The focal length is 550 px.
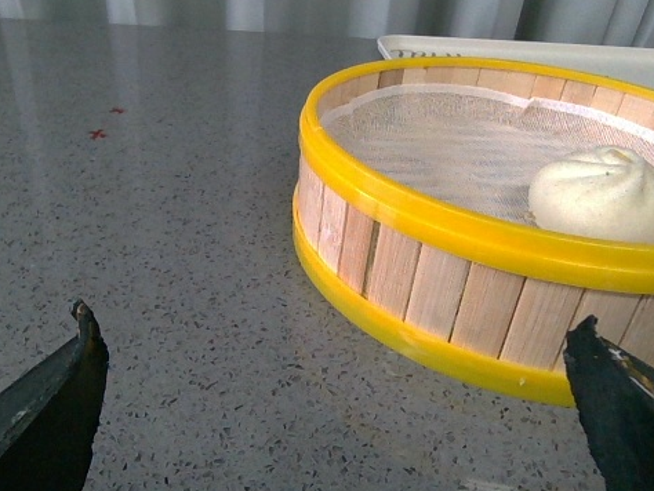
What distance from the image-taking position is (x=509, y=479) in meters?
0.181

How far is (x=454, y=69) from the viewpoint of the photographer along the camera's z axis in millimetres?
348

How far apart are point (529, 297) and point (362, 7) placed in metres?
0.586

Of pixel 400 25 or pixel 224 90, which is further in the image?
pixel 400 25

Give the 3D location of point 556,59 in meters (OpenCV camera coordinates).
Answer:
(0.269, -0.218, 0.661)

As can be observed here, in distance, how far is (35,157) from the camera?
0.334m

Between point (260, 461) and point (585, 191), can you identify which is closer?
point (260, 461)

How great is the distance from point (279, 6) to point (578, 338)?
65.4 cm

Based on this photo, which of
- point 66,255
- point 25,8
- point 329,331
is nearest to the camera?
point 329,331

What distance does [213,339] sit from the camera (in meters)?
0.218

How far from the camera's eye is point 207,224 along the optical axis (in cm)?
28.7

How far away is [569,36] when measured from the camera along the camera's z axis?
2.318 ft

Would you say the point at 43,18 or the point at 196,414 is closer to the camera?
the point at 196,414

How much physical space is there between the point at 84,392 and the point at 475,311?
0.140m

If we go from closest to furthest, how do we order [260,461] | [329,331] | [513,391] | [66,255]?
1. [260,461]
2. [513,391]
3. [329,331]
4. [66,255]

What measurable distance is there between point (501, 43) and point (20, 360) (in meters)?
0.648

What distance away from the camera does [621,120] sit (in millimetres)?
339

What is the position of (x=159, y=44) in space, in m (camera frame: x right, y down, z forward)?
(-0.187, -0.224, 0.595)

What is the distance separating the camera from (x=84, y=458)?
88mm

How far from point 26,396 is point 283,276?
18.2 centimetres

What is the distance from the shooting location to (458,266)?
0.189 m

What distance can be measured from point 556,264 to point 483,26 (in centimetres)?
59.7

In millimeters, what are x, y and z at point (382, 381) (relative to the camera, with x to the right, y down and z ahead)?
(21, 51, 210)
